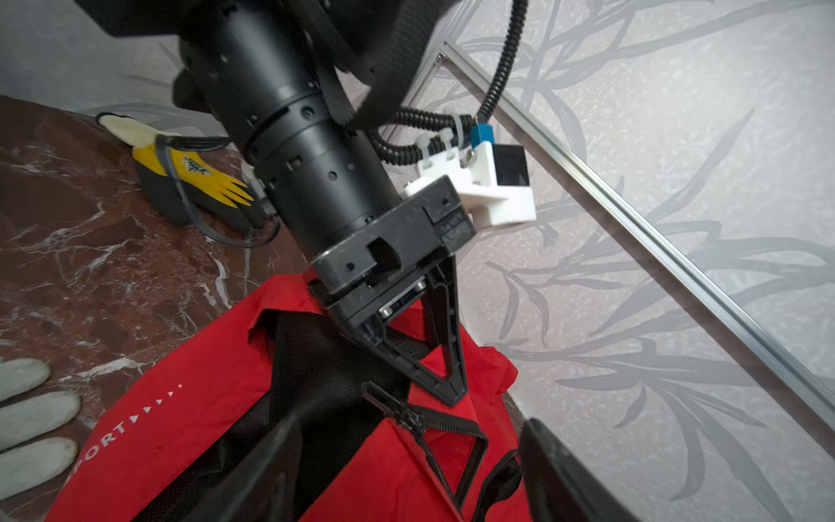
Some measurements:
The distance from the fingertips to the zipper slider at 409,418 is 7 centimeters.
